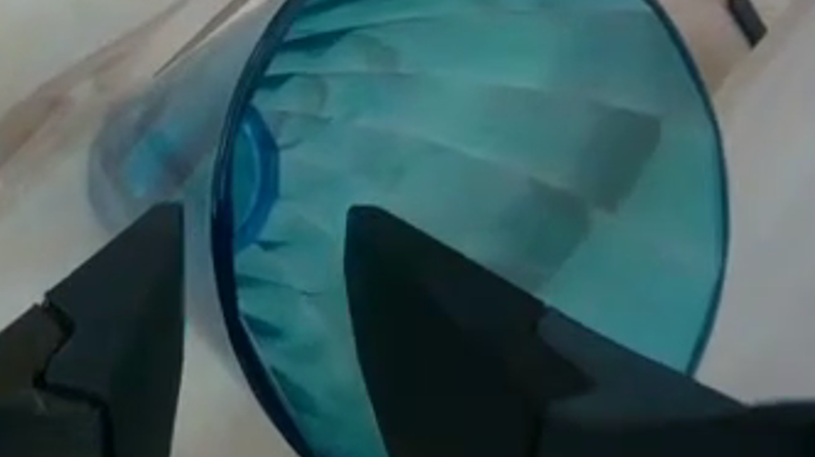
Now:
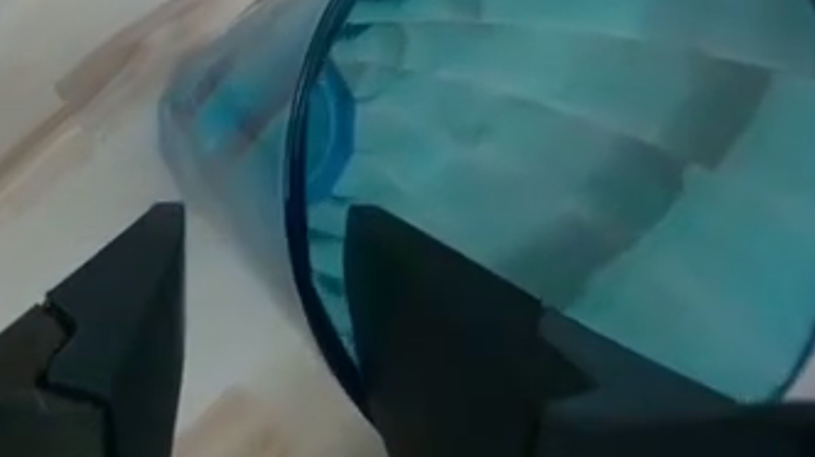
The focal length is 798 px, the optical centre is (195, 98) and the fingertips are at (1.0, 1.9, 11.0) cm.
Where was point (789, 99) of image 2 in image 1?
[673, 144]
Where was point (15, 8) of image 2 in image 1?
out of view
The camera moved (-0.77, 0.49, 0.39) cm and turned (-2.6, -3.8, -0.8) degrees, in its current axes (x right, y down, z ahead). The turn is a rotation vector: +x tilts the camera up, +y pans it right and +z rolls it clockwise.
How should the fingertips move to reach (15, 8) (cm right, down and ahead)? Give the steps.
In image 1: out of view, so can't triangulate
Depth ~ 24.0 cm
Right of the camera = (x - centre x) * depth / focal length = (15 - 195) * 24.0 / 798 = -5.4 cm
Down from the camera = (y - centre y) * depth / focal length = (8 - 98) * 24.0 / 798 = -2.7 cm
Offset = (right, down, depth) - fingertips = (-5.4, -2.7, 24.0) - (1.0, 1.9, 11.0) = (-6.4, -4.6, 13.0) cm
Is that point where the fingertips would close? no
